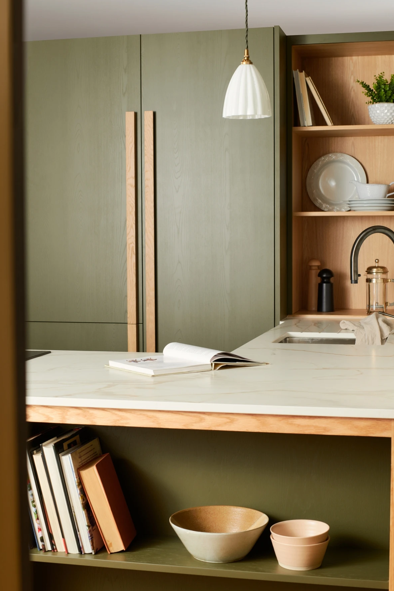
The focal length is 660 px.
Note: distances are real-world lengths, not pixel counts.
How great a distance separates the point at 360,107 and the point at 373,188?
54cm

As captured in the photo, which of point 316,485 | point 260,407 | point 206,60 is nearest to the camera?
point 260,407

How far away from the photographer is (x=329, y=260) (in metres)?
3.56

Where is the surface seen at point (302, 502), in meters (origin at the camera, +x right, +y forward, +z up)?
(0.26, 1.59, -0.50)

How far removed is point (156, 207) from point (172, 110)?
46cm

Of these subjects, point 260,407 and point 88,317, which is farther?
point 88,317

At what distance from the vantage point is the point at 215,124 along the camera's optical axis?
3.07 m

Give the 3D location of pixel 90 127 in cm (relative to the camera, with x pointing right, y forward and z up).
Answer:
(-52, 322, 82)

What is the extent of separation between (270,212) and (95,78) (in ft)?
3.54

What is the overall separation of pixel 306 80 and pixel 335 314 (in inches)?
45.7

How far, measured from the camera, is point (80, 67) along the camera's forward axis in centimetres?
321

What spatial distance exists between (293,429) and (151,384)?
1.19 ft

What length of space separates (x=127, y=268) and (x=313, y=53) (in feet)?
4.80

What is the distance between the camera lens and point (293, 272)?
327 centimetres

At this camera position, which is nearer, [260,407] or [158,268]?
[260,407]

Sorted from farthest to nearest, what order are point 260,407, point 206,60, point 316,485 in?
point 206,60, point 316,485, point 260,407

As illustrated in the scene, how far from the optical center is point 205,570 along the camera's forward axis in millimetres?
1458

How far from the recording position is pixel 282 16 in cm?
337

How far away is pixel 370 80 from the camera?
3.46m

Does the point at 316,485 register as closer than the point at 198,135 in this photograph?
Yes

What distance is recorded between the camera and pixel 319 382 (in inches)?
58.5

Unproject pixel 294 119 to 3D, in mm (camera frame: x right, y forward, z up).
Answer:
(488, 3281, 879)

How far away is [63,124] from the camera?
325 centimetres
